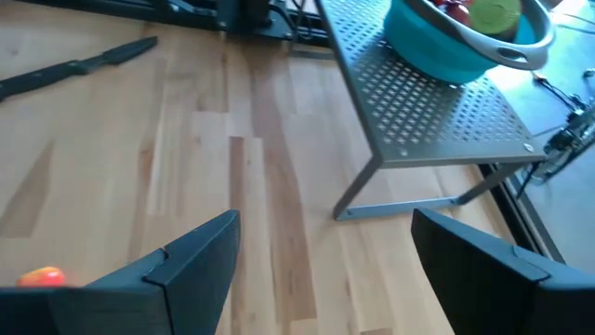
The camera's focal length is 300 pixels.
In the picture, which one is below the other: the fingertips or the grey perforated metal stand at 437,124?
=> The fingertips
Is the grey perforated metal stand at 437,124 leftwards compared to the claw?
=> No
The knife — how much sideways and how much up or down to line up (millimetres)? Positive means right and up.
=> (-339, +26)
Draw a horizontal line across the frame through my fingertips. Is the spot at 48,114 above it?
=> Yes
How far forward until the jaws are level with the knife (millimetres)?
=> 272
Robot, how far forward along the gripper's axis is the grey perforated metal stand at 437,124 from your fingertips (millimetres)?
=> 216
